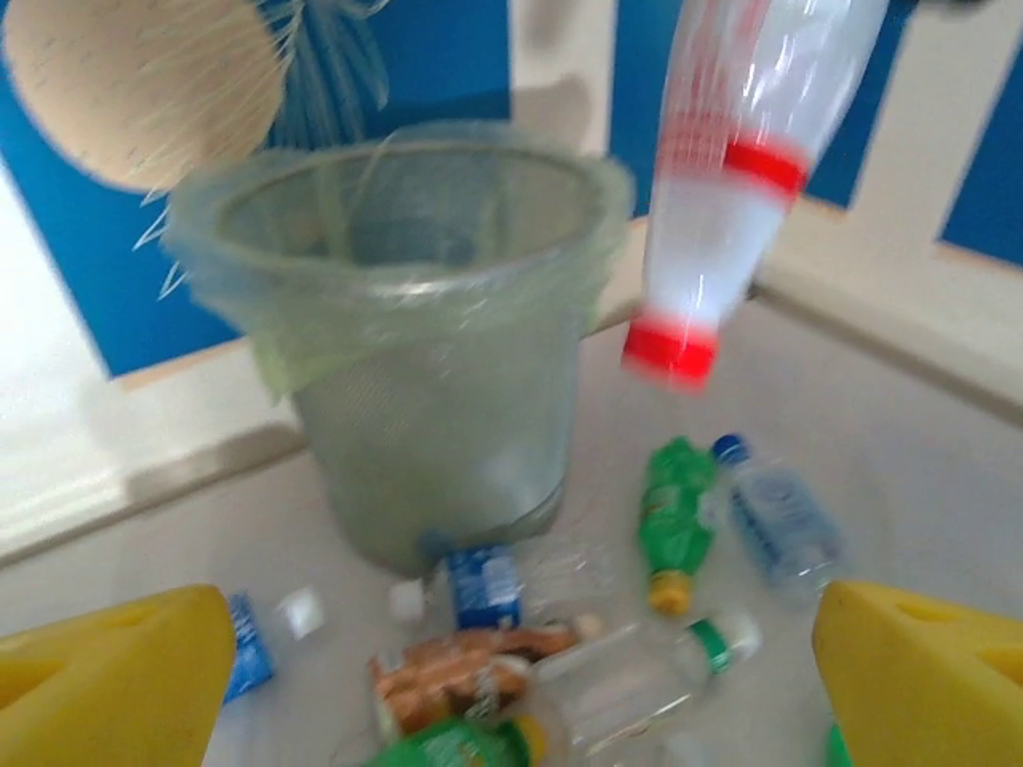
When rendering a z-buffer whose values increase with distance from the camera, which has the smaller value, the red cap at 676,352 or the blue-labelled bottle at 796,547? the red cap
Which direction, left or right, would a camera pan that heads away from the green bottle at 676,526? left
